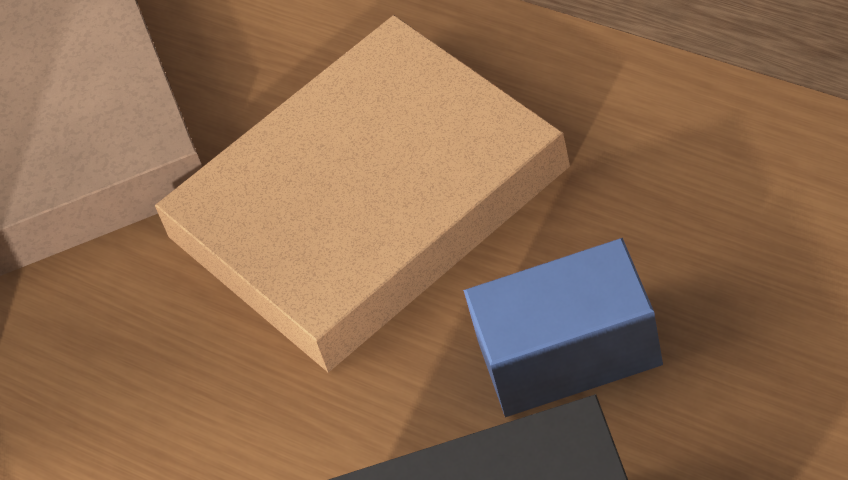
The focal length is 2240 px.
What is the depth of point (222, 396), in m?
1.132
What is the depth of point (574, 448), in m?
0.989
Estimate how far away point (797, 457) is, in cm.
105.1
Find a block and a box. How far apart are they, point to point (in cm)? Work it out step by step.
Block: pixel (564, 327), depth ≈ 106.1 cm
Box: pixel (363, 190), depth ≈ 115.9 cm
Difference in the image plane ≈ 11.8 cm
Depth difference = 115.9 − 106.1 = 9.8 cm
Straight-line distance = √(difference in the image plane² + depth difference²) = √(11.8² + 9.8²) = 15.3 cm
